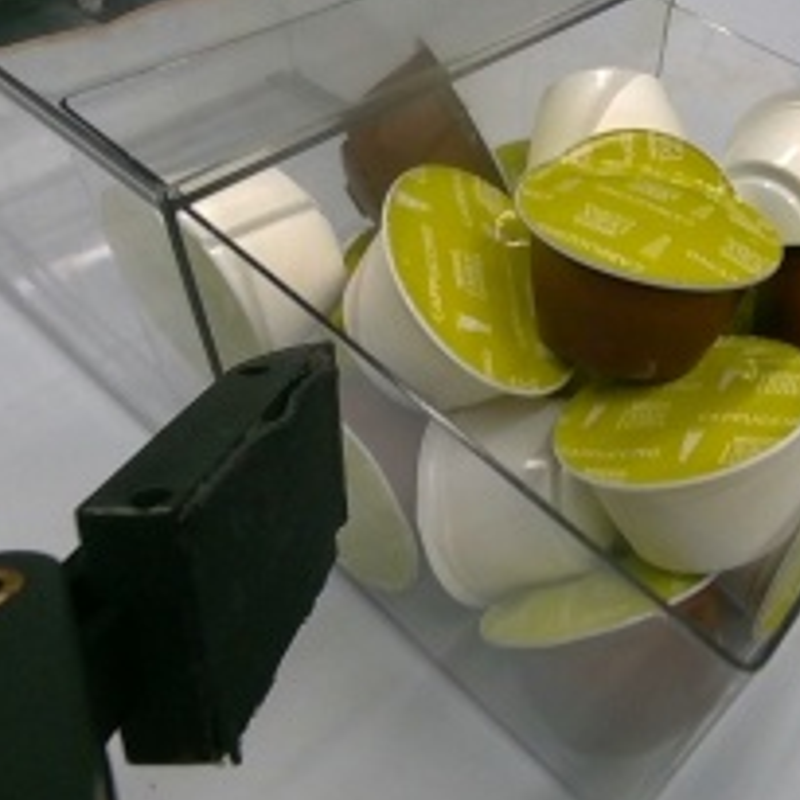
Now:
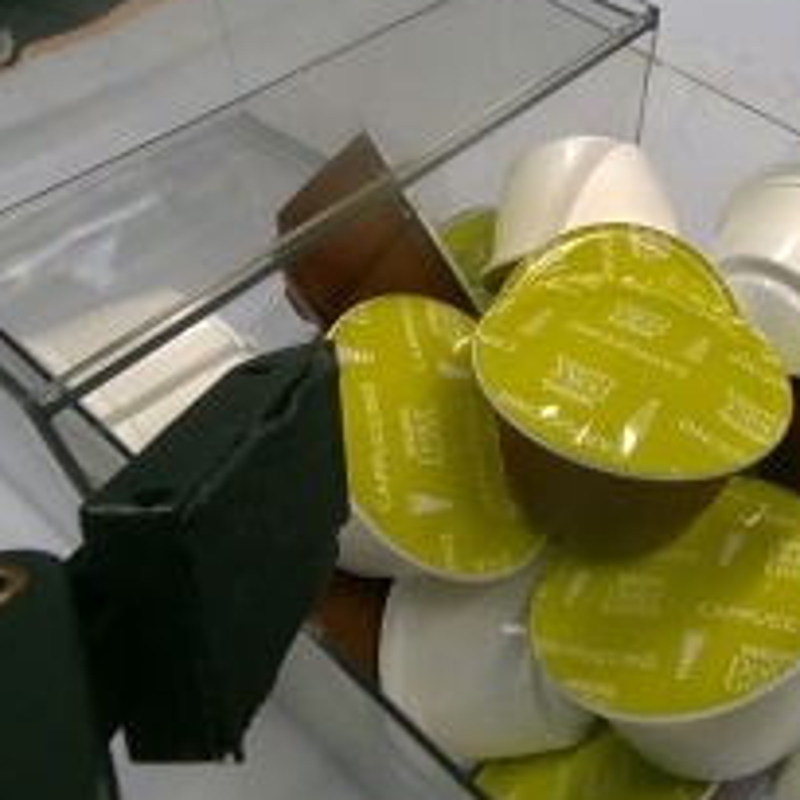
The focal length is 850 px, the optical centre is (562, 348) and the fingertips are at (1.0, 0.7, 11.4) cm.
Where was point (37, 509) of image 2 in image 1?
[105, 395]
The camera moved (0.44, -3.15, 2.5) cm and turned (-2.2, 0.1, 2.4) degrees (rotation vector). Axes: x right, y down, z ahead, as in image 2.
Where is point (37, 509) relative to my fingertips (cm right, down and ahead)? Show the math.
In image 1: (105, 395)
Lens distortion: small
With the camera's turn undone = (105, 395) rotated by (2.2, -0.1, -2.4) degrees = (106, 381)
Disparity in y = 381 - 509 = -128 px
Pixels from centre = 381 - 348 = 33 px
Depth = (focal length * move down - pixels from centre * move ahead) / disparity = (850 * (-3.15) - 33 * 2.5) / (-128) = (-2677.5 - 82.5) / (-128) = -2760 / (-128) = 21.6 cm
Right of the camera ≈ -13.5 cm
Down from the camera ≈ 4.1 cm
Offset = (right, down, depth) - fingertips = (-13.5, 4.1, 21.6) - (1.0, 0.7, 11.4) = (-14.5, 3.4, 10.2) cm
Between the fingers? no
